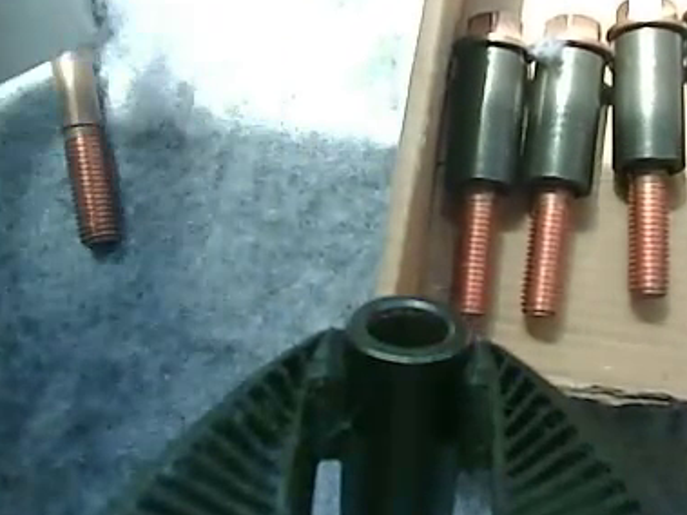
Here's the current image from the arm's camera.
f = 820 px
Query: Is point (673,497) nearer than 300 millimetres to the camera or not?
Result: Yes
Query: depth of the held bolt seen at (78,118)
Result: 209 millimetres
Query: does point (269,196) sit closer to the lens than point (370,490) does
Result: No
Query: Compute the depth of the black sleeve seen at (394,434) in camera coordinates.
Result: 123 millimetres
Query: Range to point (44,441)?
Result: 205 millimetres
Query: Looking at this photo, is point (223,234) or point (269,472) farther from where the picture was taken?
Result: Point (223,234)
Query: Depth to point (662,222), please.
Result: 188 millimetres
